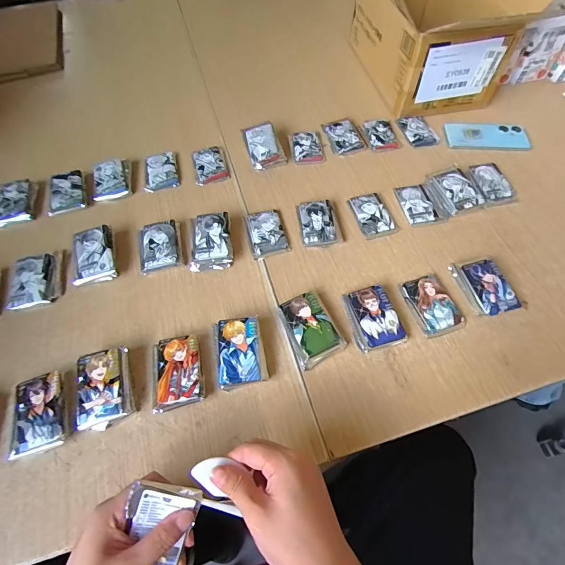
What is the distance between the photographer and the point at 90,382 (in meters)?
0.42

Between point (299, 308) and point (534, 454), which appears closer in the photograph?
point (299, 308)

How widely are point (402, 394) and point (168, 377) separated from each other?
301mm

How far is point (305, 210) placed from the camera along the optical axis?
0.59 meters

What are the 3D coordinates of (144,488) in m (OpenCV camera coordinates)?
(-0.127, 0.190, 0.318)

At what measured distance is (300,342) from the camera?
0.47 metres

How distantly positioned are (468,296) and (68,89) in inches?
39.62

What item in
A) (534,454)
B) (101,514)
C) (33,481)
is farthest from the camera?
(534,454)

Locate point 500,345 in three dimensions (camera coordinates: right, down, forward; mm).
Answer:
(302, 87, 478)

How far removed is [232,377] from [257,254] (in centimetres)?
20.5

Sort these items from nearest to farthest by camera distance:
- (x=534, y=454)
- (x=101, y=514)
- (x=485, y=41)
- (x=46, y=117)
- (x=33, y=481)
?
(x=101, y=514) < (x=33, y=481) < (x=485, y=41) < (x=46, y=117) < (x=534, y=454)

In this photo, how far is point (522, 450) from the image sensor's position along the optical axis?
1022 mm

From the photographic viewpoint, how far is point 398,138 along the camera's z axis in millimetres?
701

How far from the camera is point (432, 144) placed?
69.3 cm

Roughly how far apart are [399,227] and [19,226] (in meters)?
0.60

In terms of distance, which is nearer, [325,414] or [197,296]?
[325,414]

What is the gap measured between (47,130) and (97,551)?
2.773ft

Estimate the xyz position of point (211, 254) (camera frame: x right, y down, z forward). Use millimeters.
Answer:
(-110, -44, 533)

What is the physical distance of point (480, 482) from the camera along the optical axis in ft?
3.29

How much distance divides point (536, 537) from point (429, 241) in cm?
96.1

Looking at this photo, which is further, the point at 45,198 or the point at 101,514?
the point at 45,198

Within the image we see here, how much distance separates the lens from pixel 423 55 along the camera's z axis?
63.5 centimetres

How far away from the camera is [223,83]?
808mm
